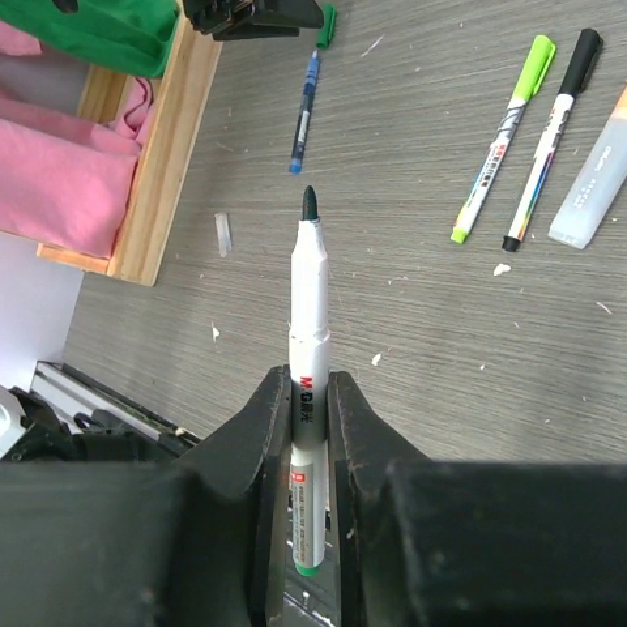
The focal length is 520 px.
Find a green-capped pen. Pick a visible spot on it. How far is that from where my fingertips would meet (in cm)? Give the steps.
Where the fingertips would meet: at (310, 381), depth ≈ 14.9 cm
Green-capped pen: at (541, 52), depth ≈ 32.3 cm
Forward = object depth − fingertip depth = 32.3 − 14.9 = 17.4 cm
Right of the fingertips ≈ 14.4 cm
Down from the fingertips ≈ -18.7 cm
Distance = √(forward² + right² + down²) = √(17.4² + 14.4² + (-18.7)²) = 29.3 cm
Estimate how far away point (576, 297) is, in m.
0.291
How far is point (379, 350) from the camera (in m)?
0.370
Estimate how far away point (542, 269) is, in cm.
30.6
